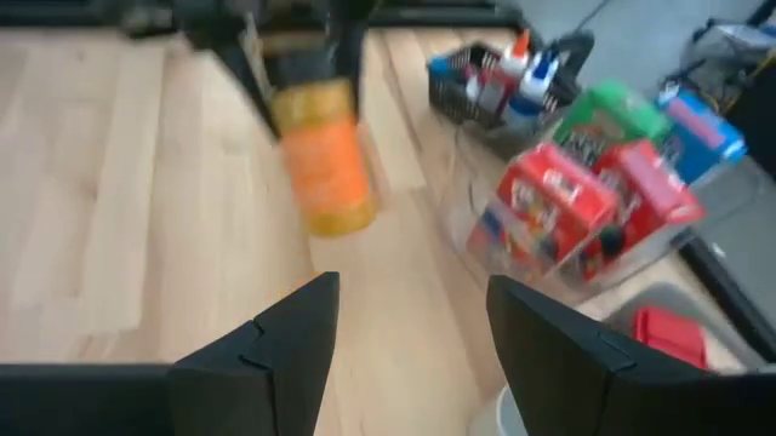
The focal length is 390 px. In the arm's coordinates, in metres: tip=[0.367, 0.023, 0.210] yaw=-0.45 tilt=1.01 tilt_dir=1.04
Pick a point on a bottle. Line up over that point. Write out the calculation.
Bottle: pixel (313, 110)
Going straight down, the gripper lands at: (362, 427)
Error right in the image ≈ -0.046 m
Error up in the image ≈ 0.127 m
Image right, in the arm's axes = (cos(yaw), sin(yaw)) = (cos(-0.45), sin(-0.45)) = (0.900, -0.435)
Image up, in the arm's axes = (-sin(yaw), cos(yaw)) = (0.435, 0.900)
Move = error right × image right + error up × image up = -0.046 × (0.900, -0.435) + 0.127 × (0.435, 0.900) = (0.014, 0.134) m
New position = tip + move = (0.367, 0.023) + (0.014, 0.134) = (0.381, 0.157) m
Distance to move = √(0.014² + 0.134²) = 0.135 m
Lined up before the move (within 0.02 m)? 0.135 ≥ 0.02, so no
